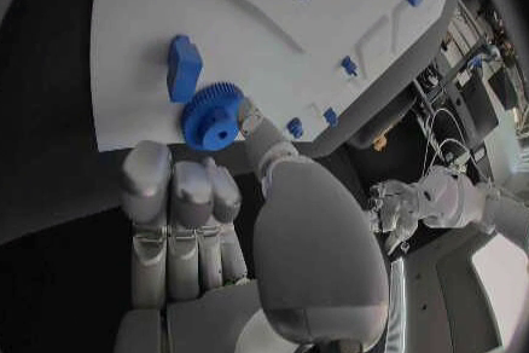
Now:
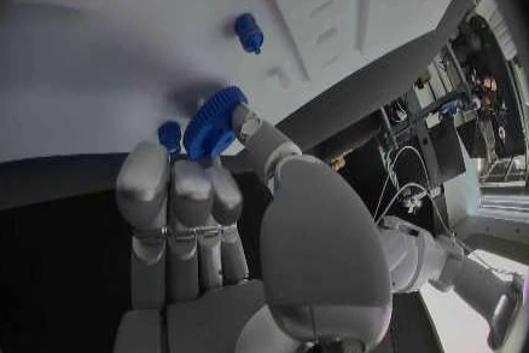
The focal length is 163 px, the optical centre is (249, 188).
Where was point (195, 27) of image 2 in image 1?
[328, 68]
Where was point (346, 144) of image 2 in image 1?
[386, 122]
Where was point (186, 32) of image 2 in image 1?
[324, 70]
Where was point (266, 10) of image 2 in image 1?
[354, 55]
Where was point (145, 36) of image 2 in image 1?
[310, 73]
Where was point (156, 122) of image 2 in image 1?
[290, 120]
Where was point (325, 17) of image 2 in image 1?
[377, 50]
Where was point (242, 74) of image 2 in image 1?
[336, 87]
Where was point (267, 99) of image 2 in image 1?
[342, 98]
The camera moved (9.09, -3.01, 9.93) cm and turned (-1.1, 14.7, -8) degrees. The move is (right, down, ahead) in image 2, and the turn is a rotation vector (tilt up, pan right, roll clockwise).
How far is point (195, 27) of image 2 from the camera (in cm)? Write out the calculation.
In image 1: (328, 68)
Lens distortion: too large to triangulate
Estimated depth ≈ 6.9 cm
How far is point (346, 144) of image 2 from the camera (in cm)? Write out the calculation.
In image 1: (386, 122)
Lens distortion: too large to triangulate
Estimated depth ≈ 118.2 cm
